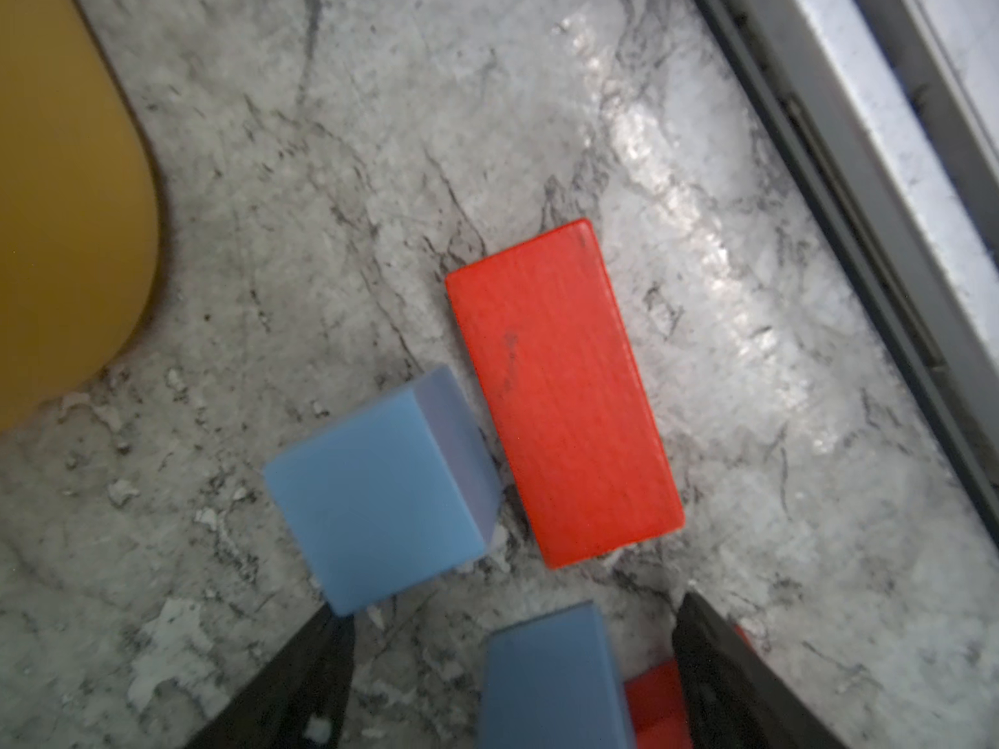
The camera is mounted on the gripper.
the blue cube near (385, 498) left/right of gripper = left
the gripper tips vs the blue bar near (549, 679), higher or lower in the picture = higher
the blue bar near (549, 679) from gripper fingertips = 14 mm
